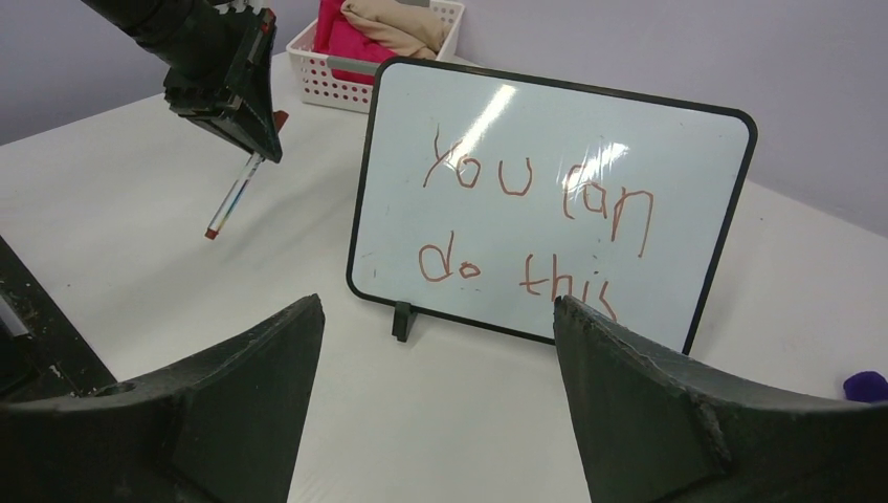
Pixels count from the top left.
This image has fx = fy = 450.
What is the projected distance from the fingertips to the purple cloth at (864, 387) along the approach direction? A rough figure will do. Approximately 7 cm
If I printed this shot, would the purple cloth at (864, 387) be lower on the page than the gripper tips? Yes
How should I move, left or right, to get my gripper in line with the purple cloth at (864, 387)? Right
